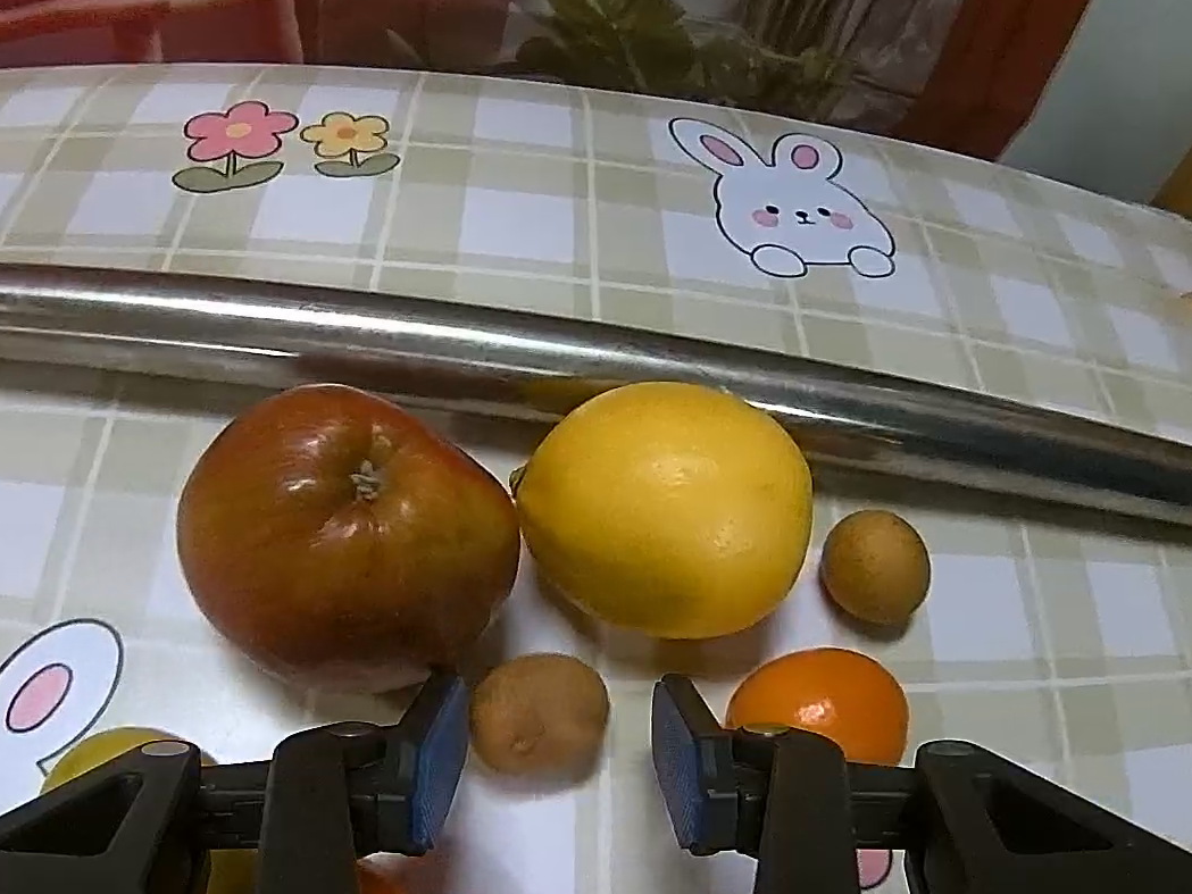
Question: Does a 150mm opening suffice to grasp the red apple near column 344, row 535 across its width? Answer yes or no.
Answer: yes

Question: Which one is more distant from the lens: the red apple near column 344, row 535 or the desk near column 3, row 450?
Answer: the desk

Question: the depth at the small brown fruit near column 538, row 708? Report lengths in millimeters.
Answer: 161mm

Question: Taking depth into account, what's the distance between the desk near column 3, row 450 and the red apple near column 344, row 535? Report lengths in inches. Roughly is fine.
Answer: 5in

